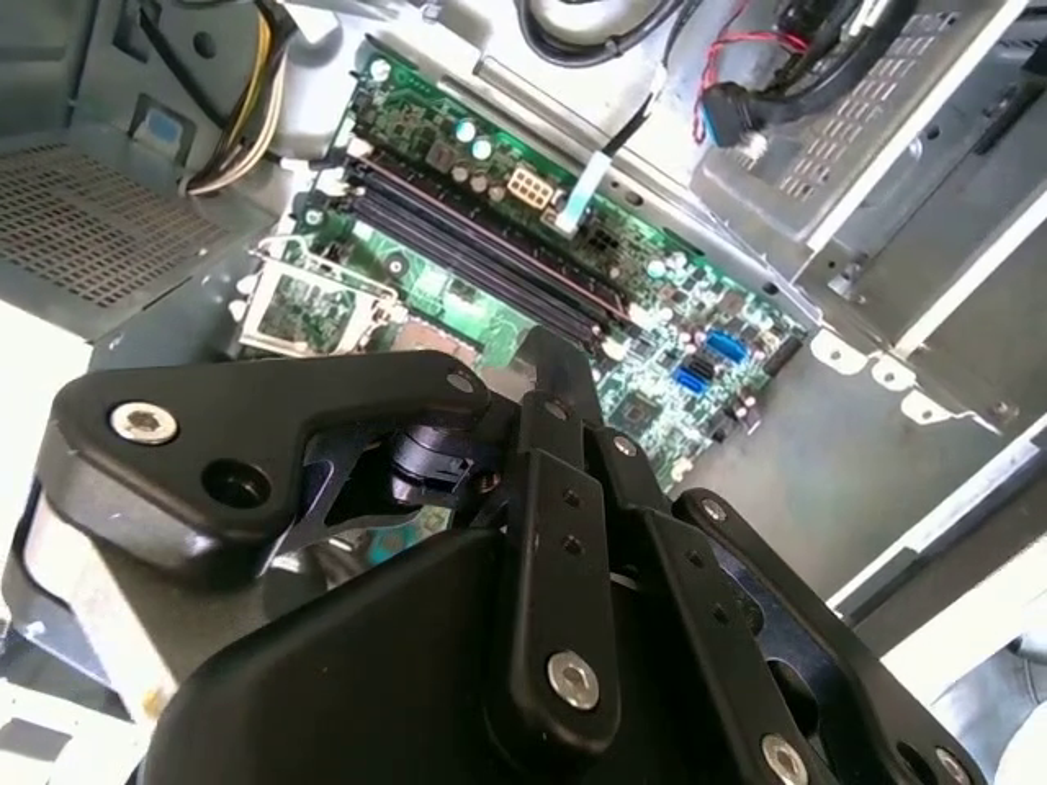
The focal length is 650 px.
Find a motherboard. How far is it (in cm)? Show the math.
Location: (434, 249)
Opposite edges: (310, 193), (746, 429)
Size in pixels = √((746 - 310)² + (429 - 193)²) = 496 px
Actual size ≈ 24.6 cm
Depth = focal length × actual size / size in pixels = 650 × 24.6 / 496 = 32.2 cm
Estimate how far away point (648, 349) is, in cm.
33.3
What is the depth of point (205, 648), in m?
0.062
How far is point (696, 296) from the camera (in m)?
0.321
